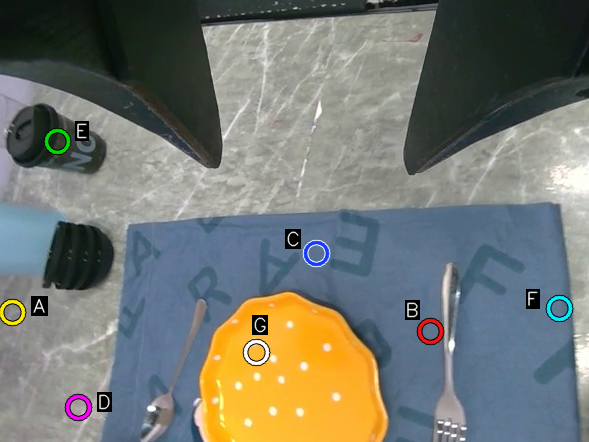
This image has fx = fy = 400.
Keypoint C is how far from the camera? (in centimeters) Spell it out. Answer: Forty-one centimetres
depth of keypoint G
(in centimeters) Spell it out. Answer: Forty-one centimetres
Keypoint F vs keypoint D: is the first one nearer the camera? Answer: Yes
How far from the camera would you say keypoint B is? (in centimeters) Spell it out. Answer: Thirty-five centimetres
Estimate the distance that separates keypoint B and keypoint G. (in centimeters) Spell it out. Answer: Eighteen centimetres
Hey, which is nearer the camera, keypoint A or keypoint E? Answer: Keypoint E
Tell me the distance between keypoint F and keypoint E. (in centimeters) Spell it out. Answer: Fifty-nine centimetres
